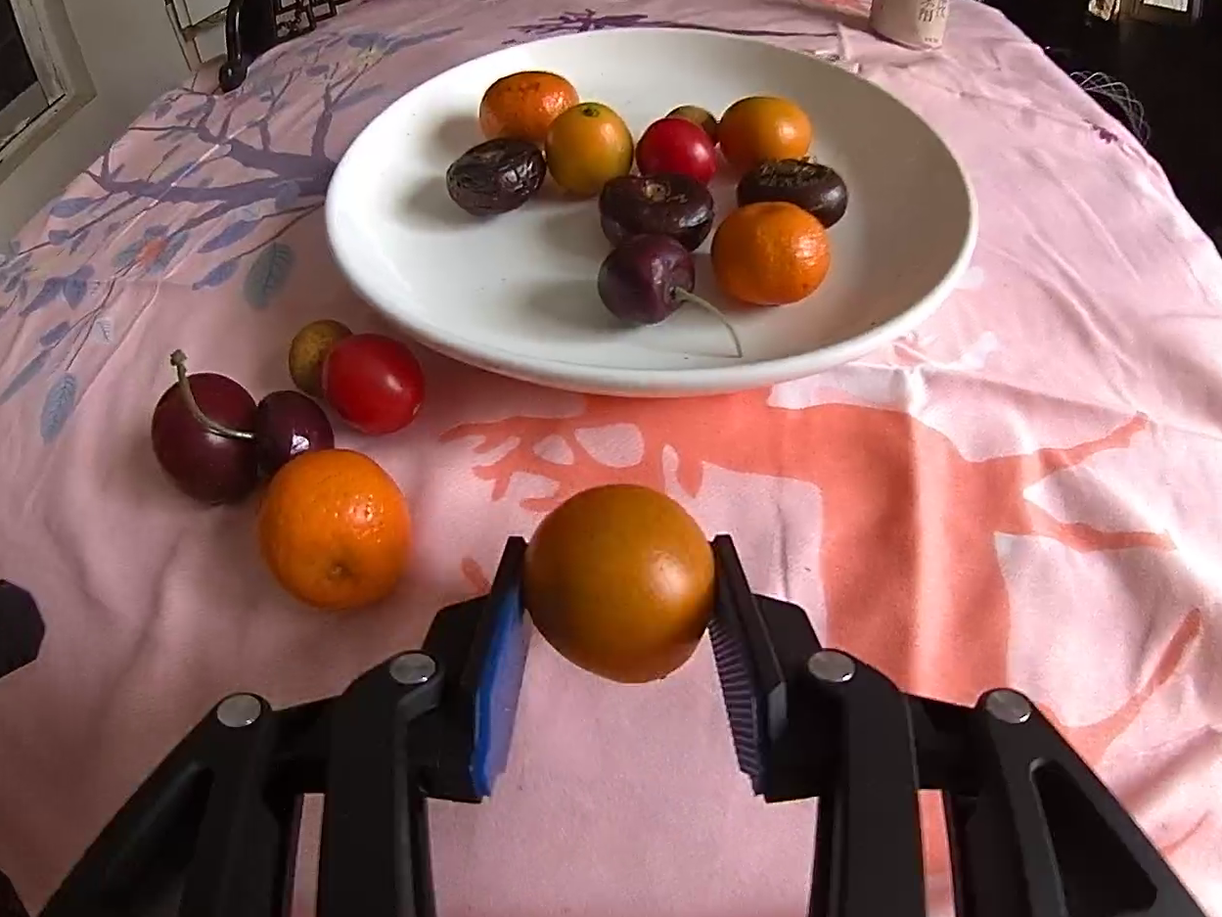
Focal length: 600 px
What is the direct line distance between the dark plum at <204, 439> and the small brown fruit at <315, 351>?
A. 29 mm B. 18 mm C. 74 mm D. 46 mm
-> D. 46 mm
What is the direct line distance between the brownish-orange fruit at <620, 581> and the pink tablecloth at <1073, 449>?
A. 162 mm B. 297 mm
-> A. 162 mm
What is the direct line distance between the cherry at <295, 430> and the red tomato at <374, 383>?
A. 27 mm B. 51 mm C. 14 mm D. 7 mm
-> A. 27 mm
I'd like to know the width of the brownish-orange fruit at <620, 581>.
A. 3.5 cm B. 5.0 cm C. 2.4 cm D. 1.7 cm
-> A. 3.5 cm
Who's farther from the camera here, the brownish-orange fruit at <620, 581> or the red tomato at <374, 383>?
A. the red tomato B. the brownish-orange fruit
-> A. the red tomato
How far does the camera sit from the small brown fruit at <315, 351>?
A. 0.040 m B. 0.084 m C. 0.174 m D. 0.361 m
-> C. 0.174 m
